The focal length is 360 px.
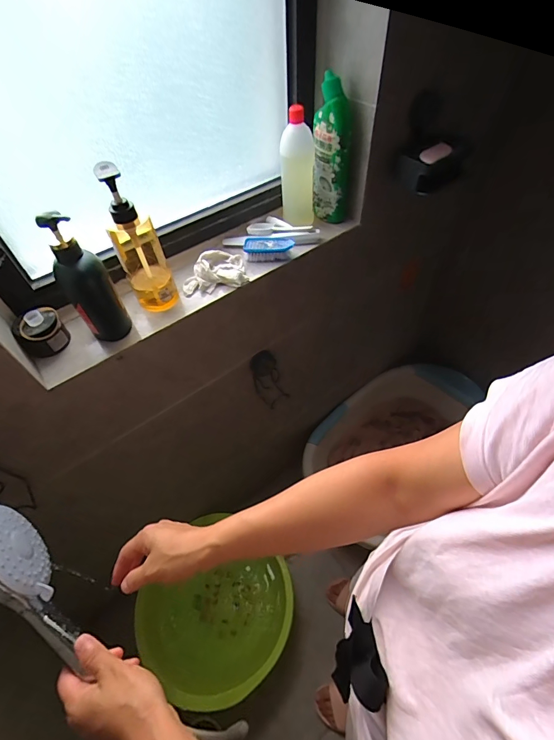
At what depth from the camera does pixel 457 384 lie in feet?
4.79

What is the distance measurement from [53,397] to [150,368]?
0.503 ft

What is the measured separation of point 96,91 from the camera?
0.50 meters

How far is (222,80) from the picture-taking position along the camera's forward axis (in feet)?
1.84

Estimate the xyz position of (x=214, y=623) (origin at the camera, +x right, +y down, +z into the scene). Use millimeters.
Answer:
(-194, 783, 1120)

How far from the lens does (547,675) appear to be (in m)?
0.18

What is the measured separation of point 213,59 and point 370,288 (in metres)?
0.69

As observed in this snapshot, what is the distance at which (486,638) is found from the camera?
0.759ft

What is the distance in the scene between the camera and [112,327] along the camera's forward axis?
580 mm

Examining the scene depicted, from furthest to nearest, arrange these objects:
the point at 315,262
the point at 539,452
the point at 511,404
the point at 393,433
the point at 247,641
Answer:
the point at 393,433, the point at 247,641, the point at 315,262, the point at 511,404, the point at 539,452

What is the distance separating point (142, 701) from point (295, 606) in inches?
38.23

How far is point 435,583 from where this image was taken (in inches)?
10.92

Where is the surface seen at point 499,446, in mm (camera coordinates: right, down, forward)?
(153, 52, 249)

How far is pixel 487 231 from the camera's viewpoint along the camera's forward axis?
1023mm

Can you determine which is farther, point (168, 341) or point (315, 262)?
point (315, 262)

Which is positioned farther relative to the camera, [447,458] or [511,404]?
[447,458]

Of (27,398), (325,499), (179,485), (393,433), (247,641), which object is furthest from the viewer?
(393,433)

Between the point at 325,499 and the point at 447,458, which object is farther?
the point at 325,499

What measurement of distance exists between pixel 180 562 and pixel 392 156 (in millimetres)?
720

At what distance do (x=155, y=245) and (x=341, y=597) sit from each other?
3.775 feet

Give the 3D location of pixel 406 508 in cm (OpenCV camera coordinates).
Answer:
(12.0, 12.9, 33.7)

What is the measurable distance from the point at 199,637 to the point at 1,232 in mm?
1175

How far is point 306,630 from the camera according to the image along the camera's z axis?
111.5cm
